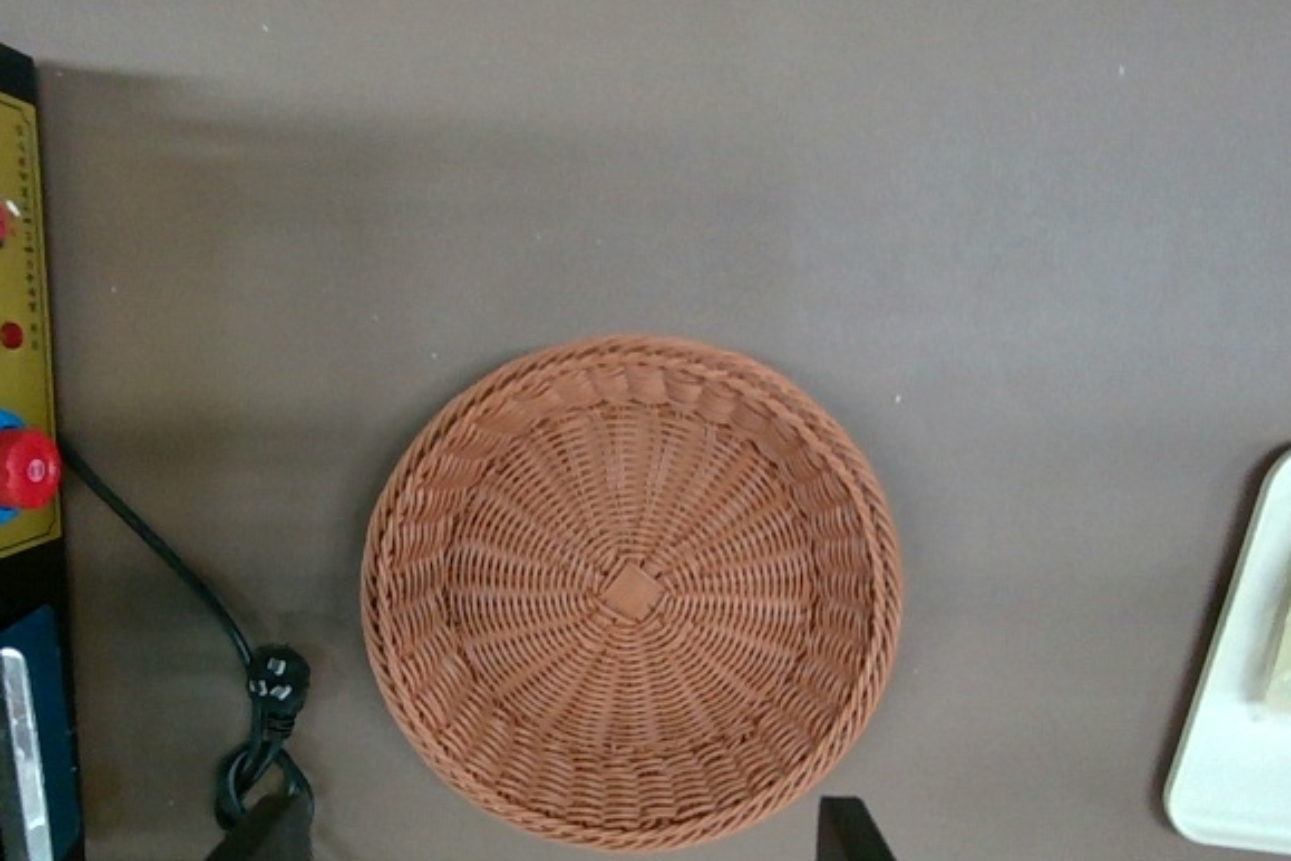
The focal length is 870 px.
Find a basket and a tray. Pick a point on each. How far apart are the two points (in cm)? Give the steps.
Basket: pixel (629, 592), depth ≈ 51.1 cm
Tray: pixel (1234, 775), depth ≈ 55.5 cm
Offset across the image ≈ 40.9 cm
Depth offset = 55.5 − 51.1 = 4.4 cm
Straight-line distance = √(offset across the image² + depth offset²) = √(40.9² + 4.4²) = 41.1 cm
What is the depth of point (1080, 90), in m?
0.466
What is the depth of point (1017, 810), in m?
0.562
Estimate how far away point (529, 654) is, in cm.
52.1
